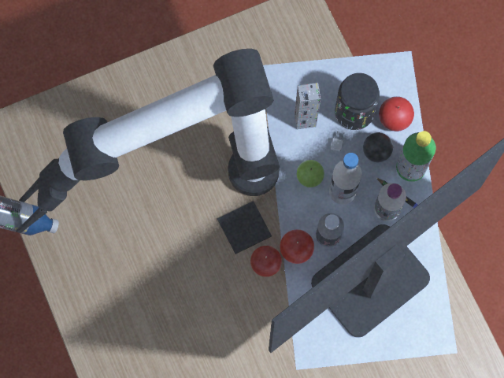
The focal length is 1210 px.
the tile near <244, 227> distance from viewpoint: 2.7 meters
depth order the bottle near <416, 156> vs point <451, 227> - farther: point <451, 227>
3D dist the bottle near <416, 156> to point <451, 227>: 0.9 meters
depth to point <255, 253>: 2.6 meters
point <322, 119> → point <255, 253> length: 0.4 meters
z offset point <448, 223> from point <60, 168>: 1.1 meters
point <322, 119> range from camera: 2.7 meters
